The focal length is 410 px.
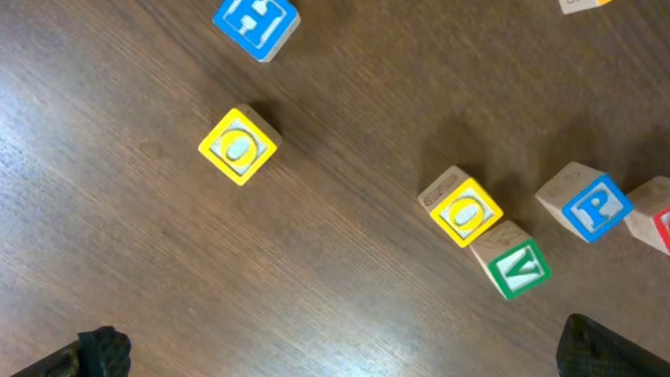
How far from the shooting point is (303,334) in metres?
0.280

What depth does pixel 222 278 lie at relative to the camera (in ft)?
0.878

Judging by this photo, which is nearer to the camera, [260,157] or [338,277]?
[260,157]

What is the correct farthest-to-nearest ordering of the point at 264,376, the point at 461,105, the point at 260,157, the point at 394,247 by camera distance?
the point at 264,376 > the point at 394,247 > the point at 461,105 > the point at 260,157

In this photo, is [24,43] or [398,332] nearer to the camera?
[24,43]

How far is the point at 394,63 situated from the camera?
23.2cm

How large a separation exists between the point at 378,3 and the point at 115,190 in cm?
18.9

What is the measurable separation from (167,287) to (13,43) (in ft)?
0.545

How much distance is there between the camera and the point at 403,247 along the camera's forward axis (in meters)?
0.263

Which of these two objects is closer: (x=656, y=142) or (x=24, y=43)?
(x=24, y=43)

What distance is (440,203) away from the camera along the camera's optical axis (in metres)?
0.225

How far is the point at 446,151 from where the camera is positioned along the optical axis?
0.246m

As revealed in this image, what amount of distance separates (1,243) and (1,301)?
0.145ft

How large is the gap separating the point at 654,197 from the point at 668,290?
0.083m

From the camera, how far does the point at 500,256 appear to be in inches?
9.18

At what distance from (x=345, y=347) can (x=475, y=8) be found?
0.227 meters

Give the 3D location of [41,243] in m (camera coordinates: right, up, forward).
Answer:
(-0.189, -0.035, 0.259)

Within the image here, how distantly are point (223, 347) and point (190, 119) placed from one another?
157 millimetres

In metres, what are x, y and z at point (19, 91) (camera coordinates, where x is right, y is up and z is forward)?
(-0.180, 0.055, 0.233)

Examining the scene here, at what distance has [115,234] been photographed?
0.258 metres

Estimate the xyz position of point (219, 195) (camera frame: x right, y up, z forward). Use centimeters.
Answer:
(-7.1, -0.4, 25.2)

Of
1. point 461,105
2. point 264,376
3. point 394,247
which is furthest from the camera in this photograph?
point 264,376

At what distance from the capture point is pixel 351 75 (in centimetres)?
23.4
